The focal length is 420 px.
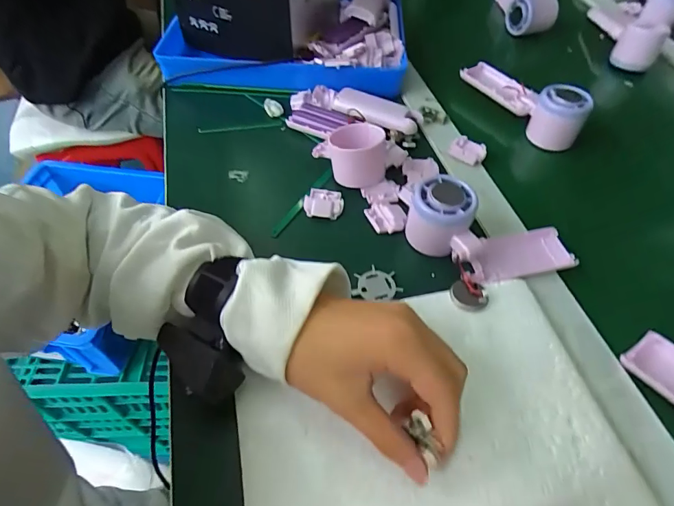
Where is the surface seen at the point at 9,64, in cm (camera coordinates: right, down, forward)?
(-60.0, -34.5, 76.3)

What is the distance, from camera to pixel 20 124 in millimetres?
870

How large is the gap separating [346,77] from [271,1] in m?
0.134

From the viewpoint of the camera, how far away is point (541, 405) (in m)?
0.292

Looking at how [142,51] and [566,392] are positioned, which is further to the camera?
[142,51]

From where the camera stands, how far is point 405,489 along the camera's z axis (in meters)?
0.254

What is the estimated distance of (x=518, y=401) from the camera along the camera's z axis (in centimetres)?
29.4

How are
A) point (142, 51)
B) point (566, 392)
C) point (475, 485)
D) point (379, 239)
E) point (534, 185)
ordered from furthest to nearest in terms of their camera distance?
point (142, 51), point (534, 185), point (379, 239), point (566, 392), point (475, 485)

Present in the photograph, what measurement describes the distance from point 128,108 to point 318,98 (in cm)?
49.2

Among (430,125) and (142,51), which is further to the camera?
(142,51)

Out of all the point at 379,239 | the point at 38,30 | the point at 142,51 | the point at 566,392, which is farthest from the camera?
the point at 142,51

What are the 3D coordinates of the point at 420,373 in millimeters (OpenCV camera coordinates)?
(45, 66, 227)

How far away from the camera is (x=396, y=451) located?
0.795ft

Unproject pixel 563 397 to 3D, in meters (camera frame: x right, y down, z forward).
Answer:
(0.161, 0.102, 0.296)

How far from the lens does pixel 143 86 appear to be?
777 millimetres

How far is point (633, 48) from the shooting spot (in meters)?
0.591

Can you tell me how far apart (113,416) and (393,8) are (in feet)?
2.688

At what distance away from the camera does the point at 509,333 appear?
325 millimetres

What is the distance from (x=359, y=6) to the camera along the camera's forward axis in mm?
508

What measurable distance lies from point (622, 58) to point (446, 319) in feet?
1.753

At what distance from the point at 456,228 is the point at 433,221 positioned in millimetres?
20

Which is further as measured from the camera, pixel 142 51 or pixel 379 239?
pixel 142 51

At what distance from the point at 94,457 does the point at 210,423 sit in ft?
1.030
